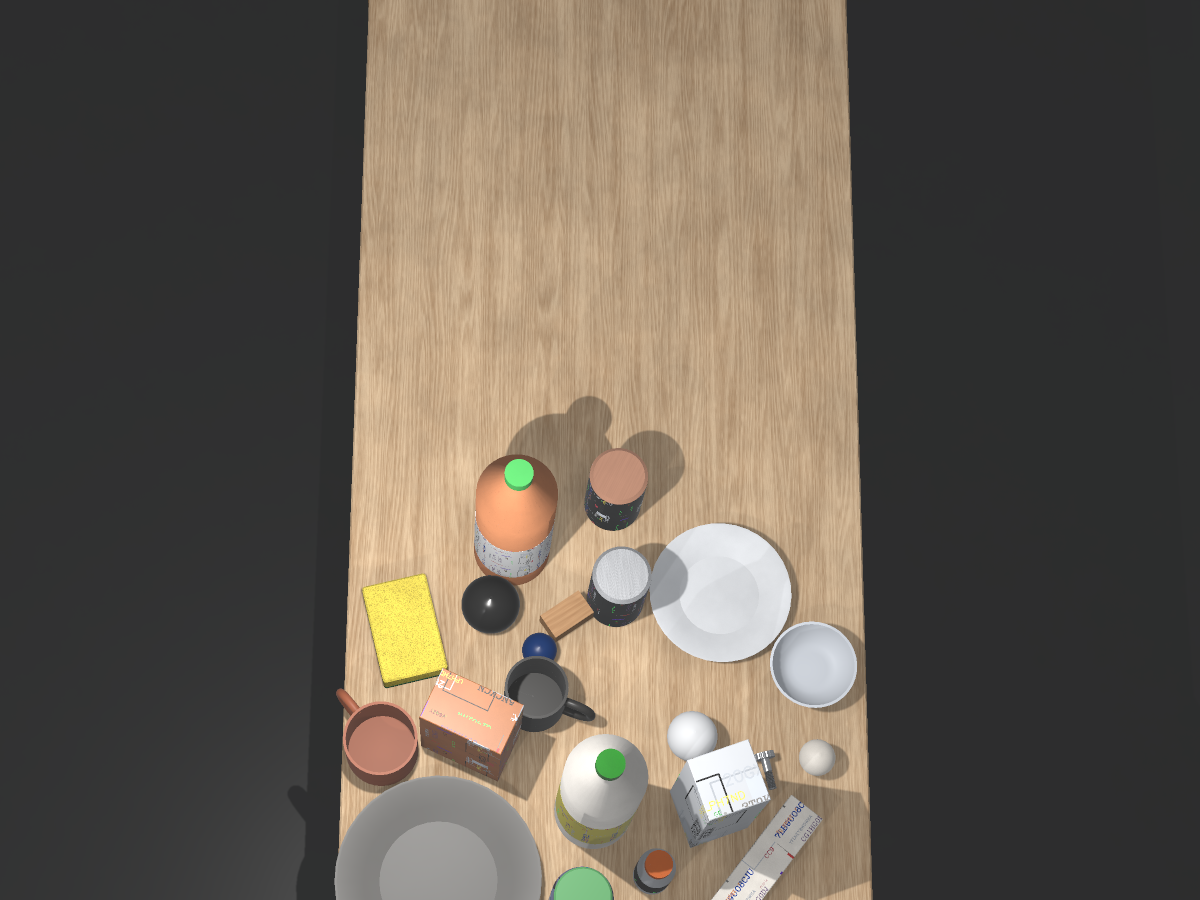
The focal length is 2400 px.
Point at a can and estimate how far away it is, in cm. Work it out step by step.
Pixel: (619, 586)
Edge pixels: (591, 577), (646, 595)
Apparent size = sqrt((646 - 591)^2 + (595 - 577)^2) = 58 px
Actual size: about 6.4 cm
Distance from the camera = focal length * actual size / apparent size = 2400 * 6.4 / 58 = 264.8 cm
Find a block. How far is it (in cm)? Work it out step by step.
Pixel: (566, 616)
Edge pixels: (546, 629), (586, 603)
Apparent size = sqrt((586 - 546)^2 + (629 - 603)^2) = 48 px
Actual size: about 5.5 cm
Distance from the camera = focal length * actual size / apparent size = 2400 * 5.5 / 48 = 275.0 cm
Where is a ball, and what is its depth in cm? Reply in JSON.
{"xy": [817, 757], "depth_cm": 268.7}
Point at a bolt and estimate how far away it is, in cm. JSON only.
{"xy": [767, 767], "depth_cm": 270.4}
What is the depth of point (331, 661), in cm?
364.2
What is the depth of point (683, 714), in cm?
269.1
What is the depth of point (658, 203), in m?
2.917
